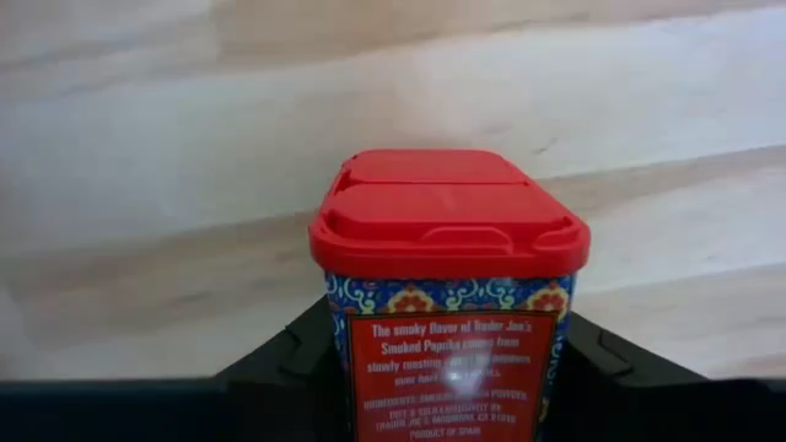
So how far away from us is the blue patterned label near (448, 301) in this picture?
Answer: 6.1cm.
